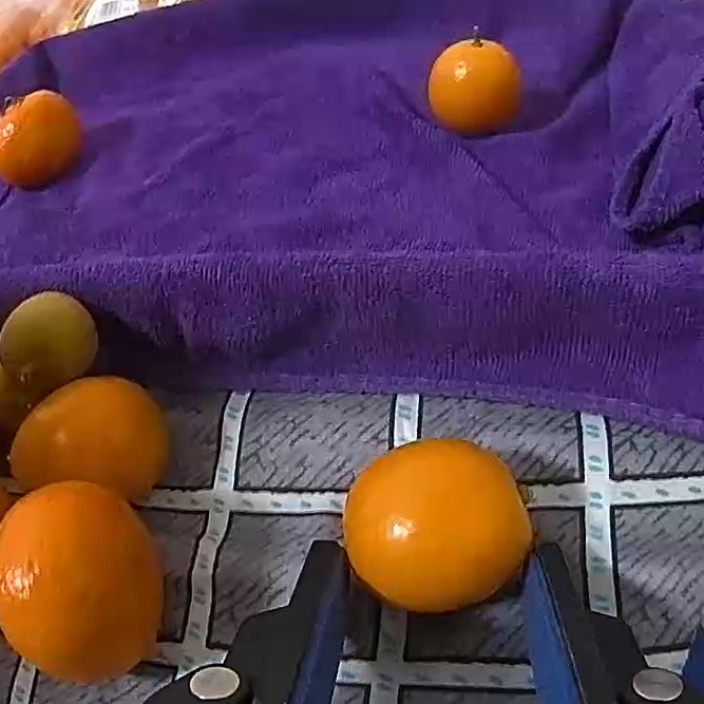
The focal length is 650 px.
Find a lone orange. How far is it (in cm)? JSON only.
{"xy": [437, 526], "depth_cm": 10.4}
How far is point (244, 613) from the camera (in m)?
0.125
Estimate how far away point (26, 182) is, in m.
0.223
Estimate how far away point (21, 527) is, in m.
0.101
